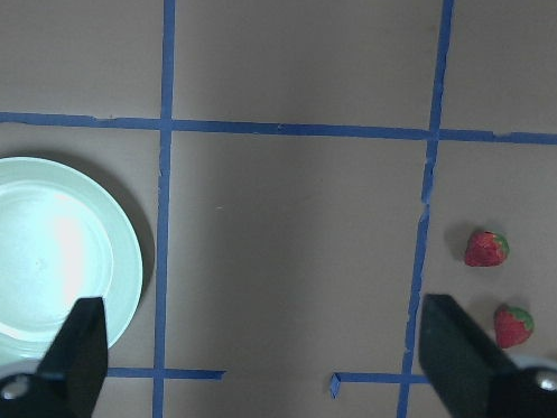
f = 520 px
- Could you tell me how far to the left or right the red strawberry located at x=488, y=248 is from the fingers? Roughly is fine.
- right: 21 cm
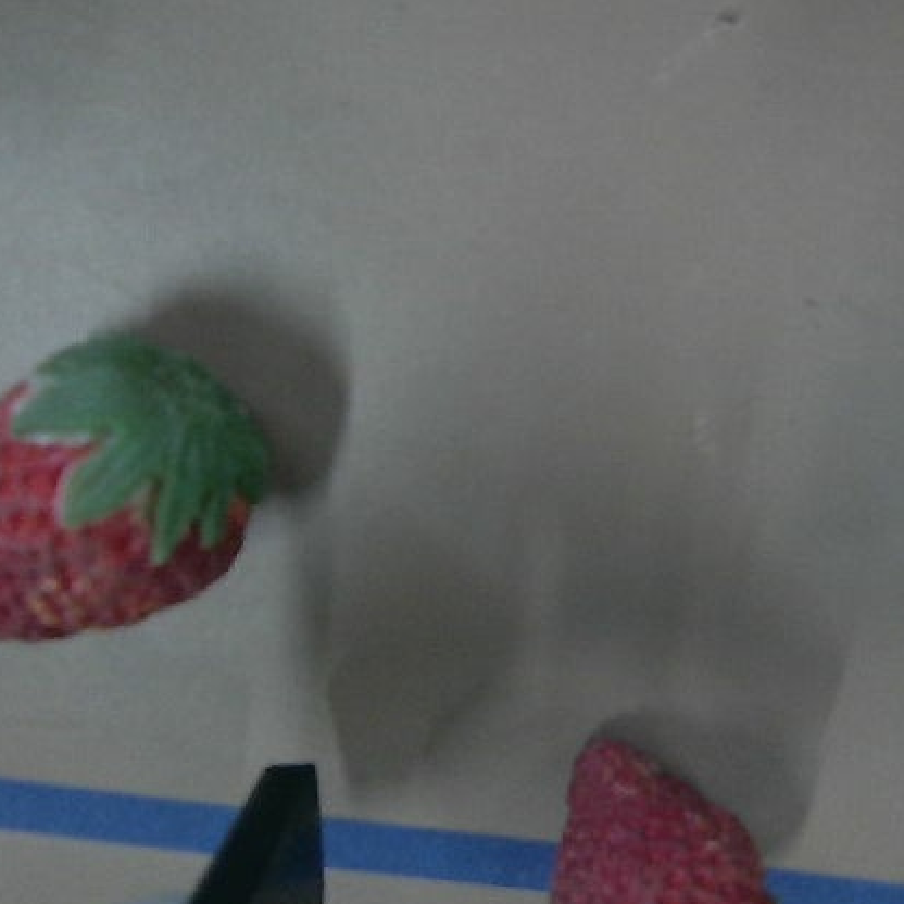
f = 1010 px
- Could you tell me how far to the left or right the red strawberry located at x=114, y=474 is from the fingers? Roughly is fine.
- left: 6 cm
